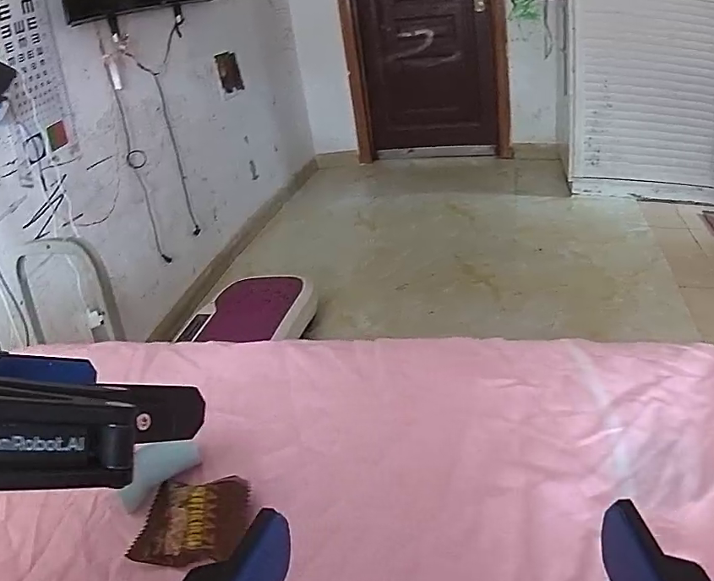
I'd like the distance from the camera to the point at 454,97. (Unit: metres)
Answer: About 2.79 m from the camera.
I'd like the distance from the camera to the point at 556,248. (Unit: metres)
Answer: About 1.88 m from the camera.
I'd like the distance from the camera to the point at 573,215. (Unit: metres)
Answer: About 2.10 m from the camera.
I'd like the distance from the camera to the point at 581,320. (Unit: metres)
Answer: About 1.48 m from the camera.
